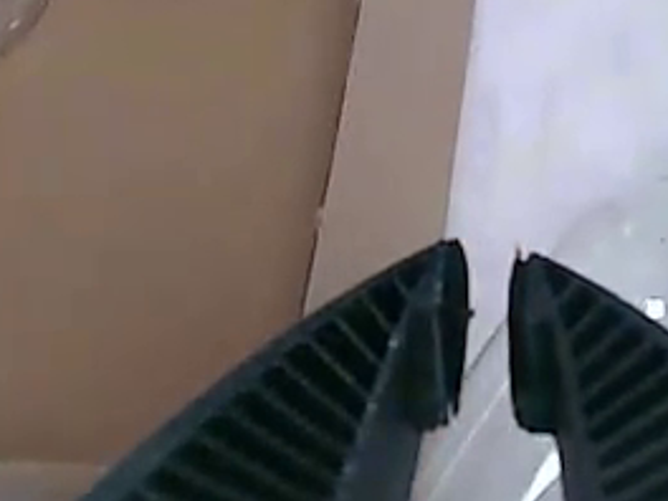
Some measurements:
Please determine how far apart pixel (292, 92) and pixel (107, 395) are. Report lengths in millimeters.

69 mm.

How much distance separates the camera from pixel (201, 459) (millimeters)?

103 mm.

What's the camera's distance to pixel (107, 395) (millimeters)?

230 mm.

